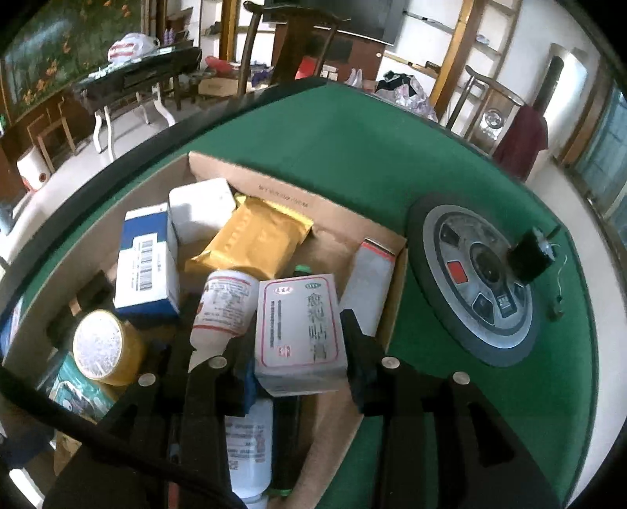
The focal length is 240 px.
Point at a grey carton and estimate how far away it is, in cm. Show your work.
Pixel: (370, 274)
Edges: (347, 280), (388, 292)
Apparent span = √((388 − 347)² + (292 − 280)²) = 43 px
Physical span ≈ 2.6 cm
Depth = focal length × physical span ÷ apparent span = 240 × 2.6 ÷ 43 = 14.5 cm
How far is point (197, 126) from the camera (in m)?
0.272
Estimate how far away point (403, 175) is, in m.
0.278
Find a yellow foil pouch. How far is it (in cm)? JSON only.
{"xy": [255, 234], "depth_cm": 15.1}
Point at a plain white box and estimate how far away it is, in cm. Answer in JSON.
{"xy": [202, 207], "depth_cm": 16.4}
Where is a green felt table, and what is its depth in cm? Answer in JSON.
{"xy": [352, 148], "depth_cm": 29.3}
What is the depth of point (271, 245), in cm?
15.0
